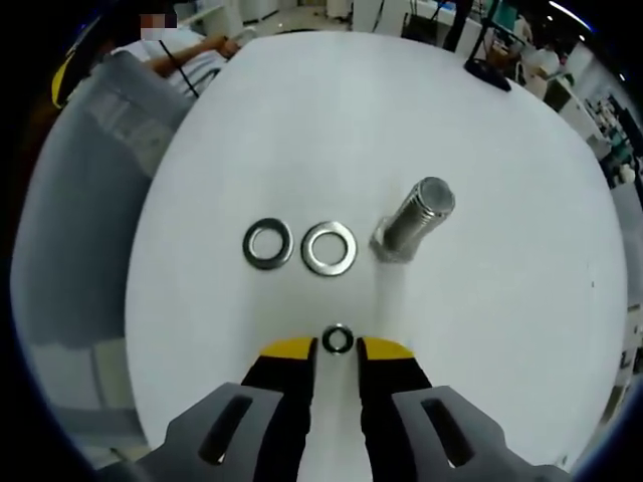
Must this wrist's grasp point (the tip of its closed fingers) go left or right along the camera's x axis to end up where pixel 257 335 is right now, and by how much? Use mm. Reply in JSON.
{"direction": "left", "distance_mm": 50}

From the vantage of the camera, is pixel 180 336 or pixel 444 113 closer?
pixel 180 336

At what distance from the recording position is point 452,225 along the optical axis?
141mm

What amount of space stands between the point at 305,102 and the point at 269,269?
0.164 metres

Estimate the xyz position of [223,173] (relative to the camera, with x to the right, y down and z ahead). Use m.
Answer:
(-0.089, -0.061, 0.156)

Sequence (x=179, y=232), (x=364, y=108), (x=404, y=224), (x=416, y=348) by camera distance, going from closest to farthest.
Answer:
(x=404, y=224) → (x=416, y=348) → (x=179, y=232) → (x=364, y=108)

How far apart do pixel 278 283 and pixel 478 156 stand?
215mm

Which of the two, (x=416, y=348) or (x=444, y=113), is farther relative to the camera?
(x=444, y=113)

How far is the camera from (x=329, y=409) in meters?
0.109

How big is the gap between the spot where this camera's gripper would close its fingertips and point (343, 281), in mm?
40

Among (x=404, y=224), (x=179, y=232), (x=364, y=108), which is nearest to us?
(x=404, y=224)

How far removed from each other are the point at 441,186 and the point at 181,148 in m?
0.237

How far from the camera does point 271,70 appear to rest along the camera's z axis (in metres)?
0.202

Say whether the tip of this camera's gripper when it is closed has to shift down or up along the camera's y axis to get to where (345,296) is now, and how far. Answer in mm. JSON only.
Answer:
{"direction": "up", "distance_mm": 30}

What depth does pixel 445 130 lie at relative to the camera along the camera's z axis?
0.551 feet

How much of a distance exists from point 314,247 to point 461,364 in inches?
5.31

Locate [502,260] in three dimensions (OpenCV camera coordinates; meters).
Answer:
(0.142, 0.012, 0.132)

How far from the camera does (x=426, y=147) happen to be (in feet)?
0.526

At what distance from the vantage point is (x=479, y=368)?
0.364 ft

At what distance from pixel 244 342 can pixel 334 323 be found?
60 millimetres

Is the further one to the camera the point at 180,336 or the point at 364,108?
the point at 364,108

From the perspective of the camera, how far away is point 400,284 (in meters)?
0.130

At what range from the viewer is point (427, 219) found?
0.079 meters

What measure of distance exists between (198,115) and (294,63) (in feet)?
0.469

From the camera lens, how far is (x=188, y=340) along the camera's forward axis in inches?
4.73

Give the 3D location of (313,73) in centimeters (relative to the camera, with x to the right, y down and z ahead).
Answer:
(-1.8, -20.7, 19.5)

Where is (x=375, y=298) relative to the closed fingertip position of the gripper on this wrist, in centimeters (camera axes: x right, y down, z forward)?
(2.5, -2.9, 0.3)
